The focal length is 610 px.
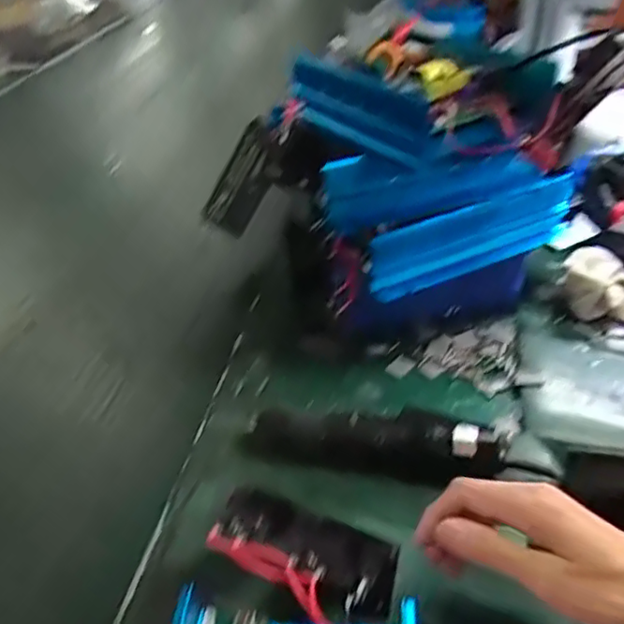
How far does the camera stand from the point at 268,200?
24.47 inches

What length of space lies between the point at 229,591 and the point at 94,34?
1.791 meters

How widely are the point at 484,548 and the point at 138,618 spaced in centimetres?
23.9

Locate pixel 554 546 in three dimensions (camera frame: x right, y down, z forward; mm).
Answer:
(137, 133, 341)

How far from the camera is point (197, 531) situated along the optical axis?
0.445 m

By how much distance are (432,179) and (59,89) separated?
1789 millimetres

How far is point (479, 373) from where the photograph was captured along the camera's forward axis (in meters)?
0.566

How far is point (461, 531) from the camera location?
0.357 m

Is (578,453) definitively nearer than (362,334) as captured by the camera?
Yes

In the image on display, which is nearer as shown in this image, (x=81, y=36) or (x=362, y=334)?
(x=362, y=334)

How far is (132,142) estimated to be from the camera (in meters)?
2.127

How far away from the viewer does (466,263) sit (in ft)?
1.834

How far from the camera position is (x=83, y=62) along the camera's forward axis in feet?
6.158

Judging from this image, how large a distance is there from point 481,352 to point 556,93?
0.242 meters

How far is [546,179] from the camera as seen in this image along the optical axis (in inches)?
21.30

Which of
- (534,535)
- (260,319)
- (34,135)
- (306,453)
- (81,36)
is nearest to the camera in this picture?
(534,535)

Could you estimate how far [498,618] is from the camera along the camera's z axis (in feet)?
1.274

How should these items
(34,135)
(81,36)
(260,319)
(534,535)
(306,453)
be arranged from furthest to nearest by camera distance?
1. (34,135)
2. (81,36)
3. (260,319)
4. (306,453)
5. (534,535)

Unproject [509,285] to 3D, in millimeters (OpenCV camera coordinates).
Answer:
(208, -28, 638)

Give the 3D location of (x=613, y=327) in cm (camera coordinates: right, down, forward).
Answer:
(28.8, 1.5, 57.7)

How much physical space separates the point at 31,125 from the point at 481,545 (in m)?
2.103

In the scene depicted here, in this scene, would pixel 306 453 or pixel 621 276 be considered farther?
pixel 621 276

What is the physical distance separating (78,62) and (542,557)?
1.983 metres
